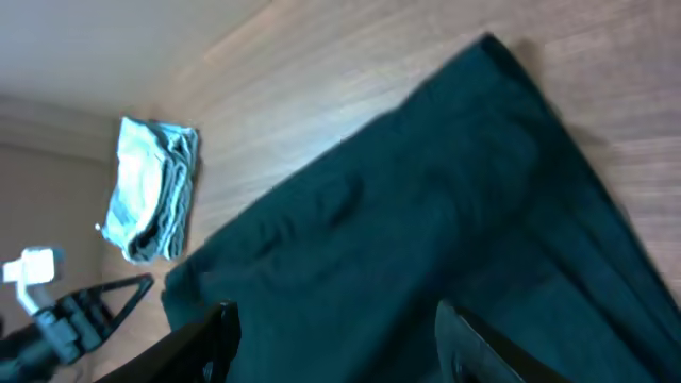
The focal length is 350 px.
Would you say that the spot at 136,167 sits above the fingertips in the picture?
Yes.
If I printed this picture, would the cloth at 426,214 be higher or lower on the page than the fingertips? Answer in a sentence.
In the picture, the cloth at 426,214 appears higher than the fingertips.
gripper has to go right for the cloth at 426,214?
yes
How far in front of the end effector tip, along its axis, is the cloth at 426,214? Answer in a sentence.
The axial distance from the jaws to the cloth at 426,214 is 0.144 m.
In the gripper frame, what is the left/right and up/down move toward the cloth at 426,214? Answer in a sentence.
It's 0.062 m right and 0.046 m down in the gripper's frame.
